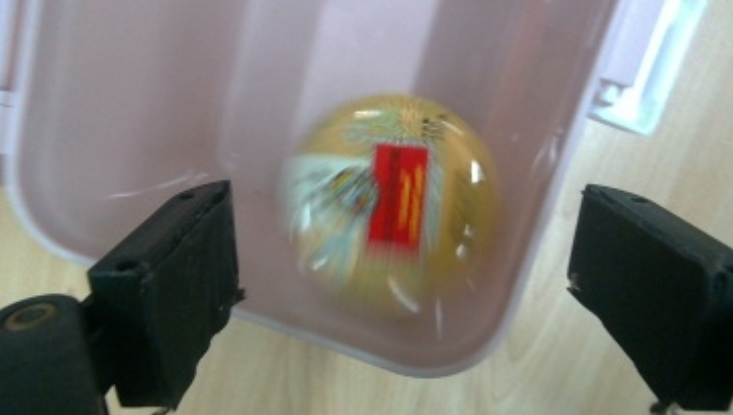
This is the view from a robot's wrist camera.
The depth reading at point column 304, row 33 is 24.4 centimeters.
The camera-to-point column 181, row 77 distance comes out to 20.9 centimeters.
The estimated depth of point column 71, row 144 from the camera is 15.2 centimeters.
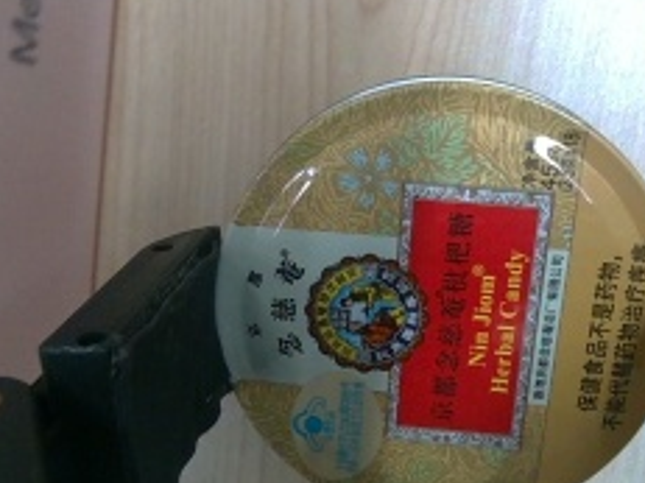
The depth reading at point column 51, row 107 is 12.3 centimeters.
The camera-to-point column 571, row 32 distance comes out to 13.4 centimeters.
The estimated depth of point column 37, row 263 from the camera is 12.6 centimeters.
